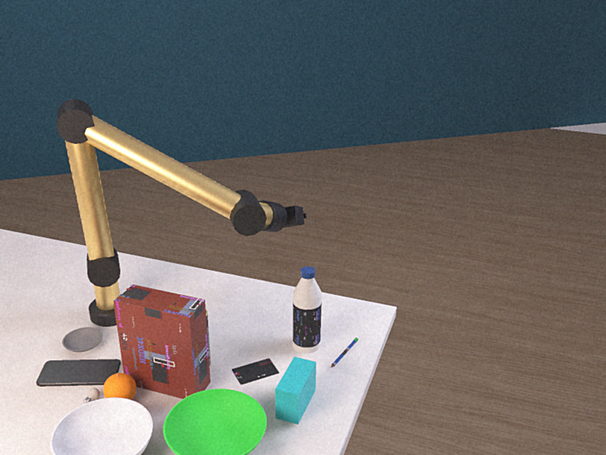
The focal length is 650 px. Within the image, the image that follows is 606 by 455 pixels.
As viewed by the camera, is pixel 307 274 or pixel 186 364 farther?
pixel 307 274

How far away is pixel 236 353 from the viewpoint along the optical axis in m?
1.387

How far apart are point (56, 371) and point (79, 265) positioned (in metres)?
0.448

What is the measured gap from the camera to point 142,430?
115.6cm

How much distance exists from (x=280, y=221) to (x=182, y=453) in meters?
0.512

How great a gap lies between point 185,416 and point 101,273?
0.398 m

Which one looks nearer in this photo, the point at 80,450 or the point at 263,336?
the point at 80,450

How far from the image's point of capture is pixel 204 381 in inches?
50.01

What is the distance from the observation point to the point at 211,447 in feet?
3.752

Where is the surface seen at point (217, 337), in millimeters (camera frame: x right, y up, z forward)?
(-189, -243, 1436)

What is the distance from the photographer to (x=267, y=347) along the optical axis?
1.405 metres

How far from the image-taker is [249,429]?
3.845 feet

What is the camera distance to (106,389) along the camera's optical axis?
3.994ft

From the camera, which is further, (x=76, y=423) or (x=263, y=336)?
(x=263, y=336)

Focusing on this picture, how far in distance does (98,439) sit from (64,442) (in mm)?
59

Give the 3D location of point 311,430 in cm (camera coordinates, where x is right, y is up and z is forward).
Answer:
(1.6, -37.2, 119.0)

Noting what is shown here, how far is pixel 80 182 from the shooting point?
1.317 m
